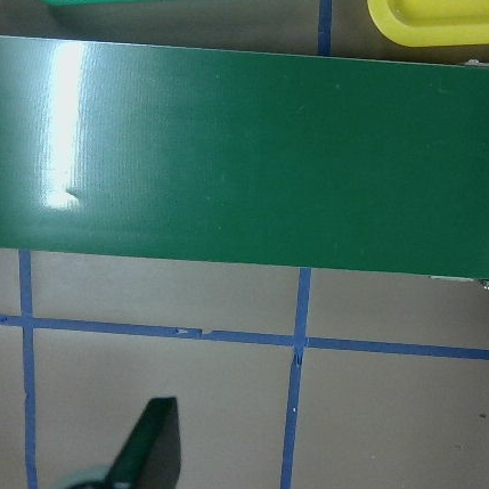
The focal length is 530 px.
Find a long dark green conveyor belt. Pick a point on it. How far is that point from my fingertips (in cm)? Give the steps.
Where the fingertips would meet: pixel (336, 406), depth: about 16.0 cm
Long dark green conveyor belt: pixel (73, 146), depth: about 37.5 cm
Forward = object depth - fingertip depth = 37.5 - 16.0 = 21.5 cm
Right of the fingertips: about -17.0 cm
Down from the fingertips: about -10.7 cm
Total distance = sqrt(forward^2 + right^2 + down^2) = sqrt(21.5^2 + (-17.0)^2 + (-10.7)^2) = 29.4 cm
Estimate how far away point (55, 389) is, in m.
0.494
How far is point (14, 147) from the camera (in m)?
0.375
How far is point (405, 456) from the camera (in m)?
0.504
